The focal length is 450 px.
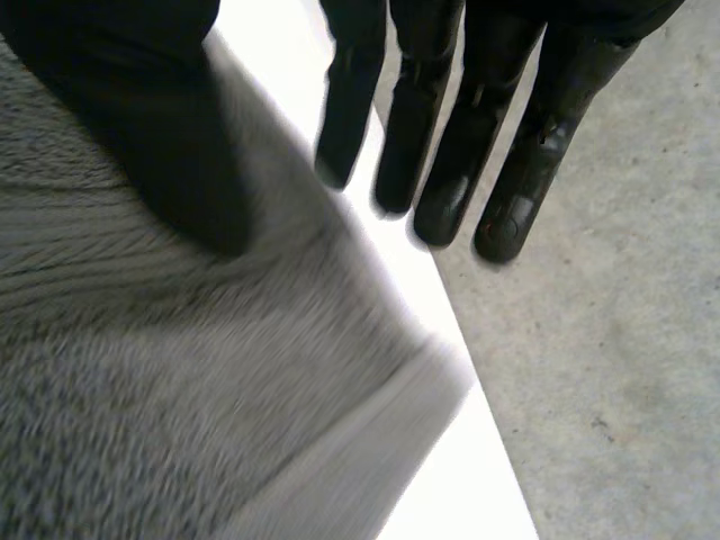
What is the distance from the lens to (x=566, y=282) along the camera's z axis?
0.492m

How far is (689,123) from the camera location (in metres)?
0.449

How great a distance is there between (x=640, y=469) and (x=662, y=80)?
16.07 inches

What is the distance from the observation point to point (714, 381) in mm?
435

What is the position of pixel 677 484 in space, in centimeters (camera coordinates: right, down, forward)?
(32.6, 22.1, 44.5)

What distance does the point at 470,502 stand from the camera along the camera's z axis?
1.250 feet

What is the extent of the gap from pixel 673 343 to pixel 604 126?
240 millimetres

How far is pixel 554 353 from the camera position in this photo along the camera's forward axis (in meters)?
0.495

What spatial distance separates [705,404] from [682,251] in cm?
15.4

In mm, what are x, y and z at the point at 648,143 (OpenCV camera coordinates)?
(308, -130, 463)

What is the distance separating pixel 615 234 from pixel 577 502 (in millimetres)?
296

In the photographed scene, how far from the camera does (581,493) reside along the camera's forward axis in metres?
0.481

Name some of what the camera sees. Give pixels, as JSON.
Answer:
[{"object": "towel", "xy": [170, 384]}]

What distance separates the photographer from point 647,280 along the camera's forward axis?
1.510ft

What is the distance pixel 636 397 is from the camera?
0.462 m
